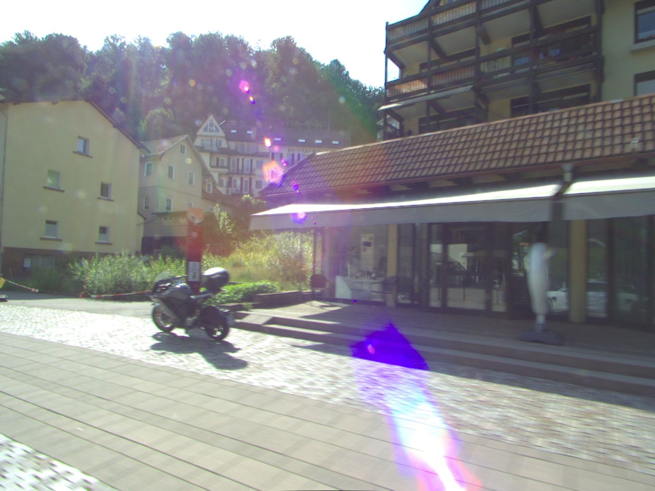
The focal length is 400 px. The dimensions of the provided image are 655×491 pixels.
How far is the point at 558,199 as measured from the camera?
7.53 meters

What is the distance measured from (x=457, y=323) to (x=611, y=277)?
3.27 metres

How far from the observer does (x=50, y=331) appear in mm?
8269

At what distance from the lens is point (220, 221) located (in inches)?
1668

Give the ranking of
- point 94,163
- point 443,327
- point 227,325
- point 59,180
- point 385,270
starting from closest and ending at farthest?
point 227,325, point 443,327, point 385,270, point 59,180, point 94,163

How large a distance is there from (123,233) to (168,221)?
6.84m

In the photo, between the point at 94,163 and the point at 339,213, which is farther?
the point at 94,163

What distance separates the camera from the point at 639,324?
8253mm

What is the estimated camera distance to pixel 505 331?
7.34m

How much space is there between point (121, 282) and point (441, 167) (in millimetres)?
15223

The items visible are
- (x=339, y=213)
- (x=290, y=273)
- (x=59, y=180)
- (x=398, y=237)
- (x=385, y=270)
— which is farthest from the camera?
(x=59, y=180)

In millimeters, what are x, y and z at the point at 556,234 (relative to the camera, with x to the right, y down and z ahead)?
(5203, -232, 9129)

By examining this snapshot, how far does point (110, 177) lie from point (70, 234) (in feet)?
20.1

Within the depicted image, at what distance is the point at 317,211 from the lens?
8.72 m

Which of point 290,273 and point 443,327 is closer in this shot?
point 443,327

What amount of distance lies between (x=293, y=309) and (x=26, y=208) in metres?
28.8

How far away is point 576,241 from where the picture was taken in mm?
8512

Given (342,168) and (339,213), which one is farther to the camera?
(342,168)

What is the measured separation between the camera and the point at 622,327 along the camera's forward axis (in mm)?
7873

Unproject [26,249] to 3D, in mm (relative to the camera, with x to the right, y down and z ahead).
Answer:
(-21886, 297, 29331)

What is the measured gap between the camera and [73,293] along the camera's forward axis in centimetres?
2039

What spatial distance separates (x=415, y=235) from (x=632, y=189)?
5308 mm

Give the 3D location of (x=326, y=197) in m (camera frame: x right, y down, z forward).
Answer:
(-0.04, -1.43, 12.43)
